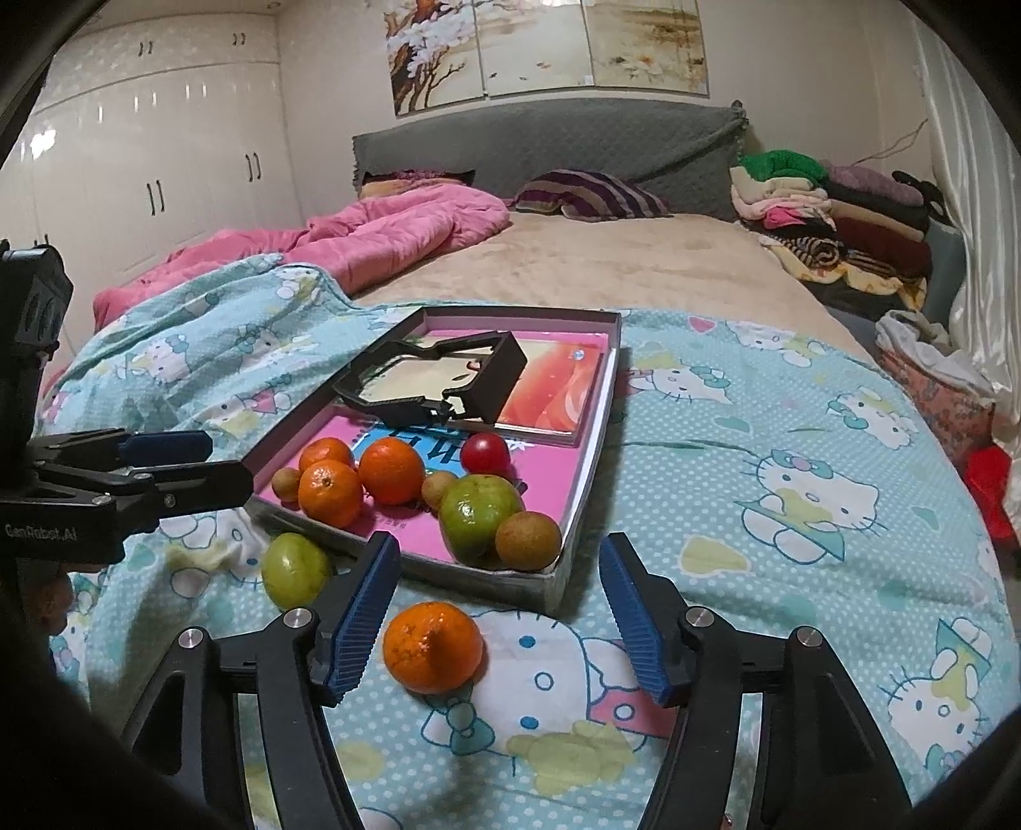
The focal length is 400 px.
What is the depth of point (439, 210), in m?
0.941
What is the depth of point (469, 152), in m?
1.674
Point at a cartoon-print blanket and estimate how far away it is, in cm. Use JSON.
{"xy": [771, 474], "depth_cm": 20.8}
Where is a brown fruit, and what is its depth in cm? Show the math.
Position in the image: (529, 540)
Edge pixels: (495, 541), (561, 541)
Size in the image = 561 - 495 = 66 px
Physical size ≈ 2.7 cm
Distance from the camera = focal length * physical size / size in the image = 400 * 2.7 / 66 = 16.4 cm
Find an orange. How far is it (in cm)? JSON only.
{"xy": [431, 643], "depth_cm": 13.2}
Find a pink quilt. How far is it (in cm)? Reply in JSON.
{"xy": [367, 243], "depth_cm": 67.5}
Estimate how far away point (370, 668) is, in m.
0.149
